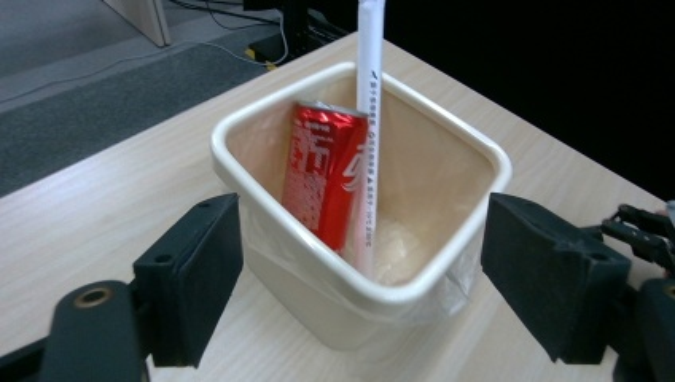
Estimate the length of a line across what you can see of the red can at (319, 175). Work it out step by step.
Actual size: about 5.1 cm
Edges: (287, 170), (356, 182)
Apparent size = sqrt((356 - 287)^2 + (182 - 170)^2) = 70 px
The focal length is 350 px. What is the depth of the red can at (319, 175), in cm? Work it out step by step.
Depth = focal length * actual size / apparent size = 350 * 5.1 / 70 = 25.5 cm
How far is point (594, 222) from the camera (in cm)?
41.2
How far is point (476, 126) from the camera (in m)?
0.487
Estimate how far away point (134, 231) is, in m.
0.324
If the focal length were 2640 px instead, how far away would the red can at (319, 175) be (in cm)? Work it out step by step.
Depth = focal length * actual size / apparent size = 2640 * 5.1 / 70 = 192.3 cm
